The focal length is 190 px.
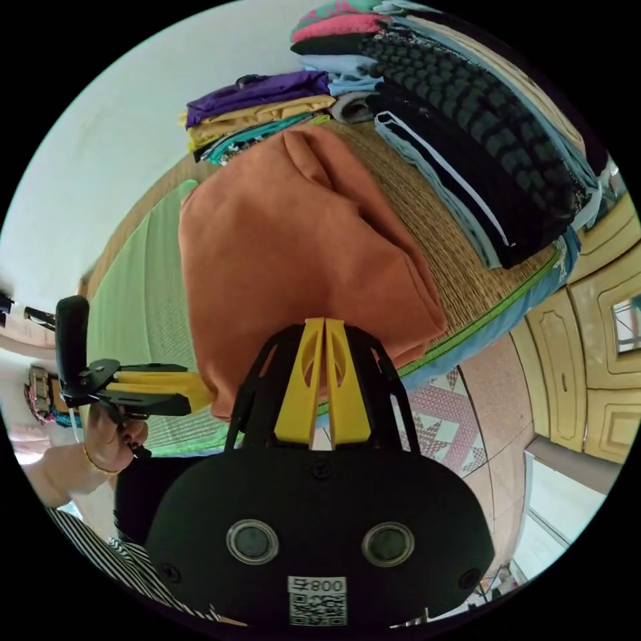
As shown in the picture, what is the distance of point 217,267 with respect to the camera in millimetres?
305

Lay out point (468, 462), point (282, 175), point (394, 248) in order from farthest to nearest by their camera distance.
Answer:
1. point (468, 462)
2. point (282, 175)
3. point (394, 248)

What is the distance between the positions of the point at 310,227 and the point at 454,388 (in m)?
1.169

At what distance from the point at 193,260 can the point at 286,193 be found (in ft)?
0.758

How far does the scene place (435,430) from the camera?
90.4 cm

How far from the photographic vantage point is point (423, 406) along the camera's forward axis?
95.0 cm

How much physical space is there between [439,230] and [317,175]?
0.870 ft

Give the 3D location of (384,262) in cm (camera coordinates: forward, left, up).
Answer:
(22.2, -7.6, 8.0)

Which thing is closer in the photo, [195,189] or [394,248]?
[394,248]

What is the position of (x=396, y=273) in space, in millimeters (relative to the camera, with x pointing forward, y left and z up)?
(219, -90, 65)

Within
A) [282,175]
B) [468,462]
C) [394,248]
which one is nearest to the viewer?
[394,248]

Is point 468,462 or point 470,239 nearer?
point 470,239

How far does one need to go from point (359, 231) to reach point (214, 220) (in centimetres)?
31.7

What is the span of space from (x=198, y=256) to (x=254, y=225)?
0.457 feet

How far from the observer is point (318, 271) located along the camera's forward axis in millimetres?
265

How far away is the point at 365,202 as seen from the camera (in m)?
0.259

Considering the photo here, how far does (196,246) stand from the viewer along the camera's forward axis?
33.0 centimetres

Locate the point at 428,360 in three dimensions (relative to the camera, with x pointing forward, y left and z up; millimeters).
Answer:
(284, -176, -58)

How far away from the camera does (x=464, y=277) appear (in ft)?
0.961

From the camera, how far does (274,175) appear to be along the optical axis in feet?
0.958

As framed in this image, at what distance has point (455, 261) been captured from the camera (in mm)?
302

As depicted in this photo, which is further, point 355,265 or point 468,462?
point 468,462

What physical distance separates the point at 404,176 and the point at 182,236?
22.58 inches
